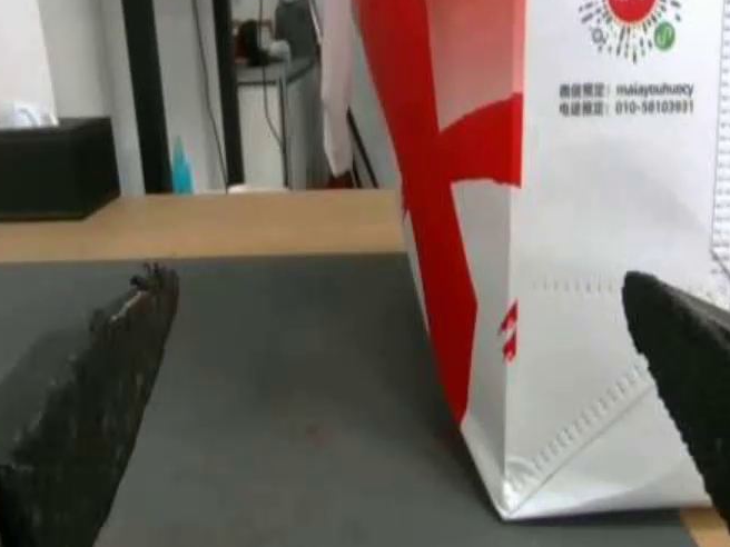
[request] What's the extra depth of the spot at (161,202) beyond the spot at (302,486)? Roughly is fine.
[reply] 506 millimetres
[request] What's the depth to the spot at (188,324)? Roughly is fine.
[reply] 481 millimetres
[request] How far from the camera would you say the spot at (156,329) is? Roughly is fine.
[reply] 108 millimetres
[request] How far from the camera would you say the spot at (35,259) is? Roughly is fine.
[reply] 635 millimetres
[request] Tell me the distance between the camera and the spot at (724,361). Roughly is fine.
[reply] 93 millimetres
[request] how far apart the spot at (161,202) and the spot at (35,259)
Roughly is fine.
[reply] 213 millimetres
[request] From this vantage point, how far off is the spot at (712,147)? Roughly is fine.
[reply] 239 millimetres
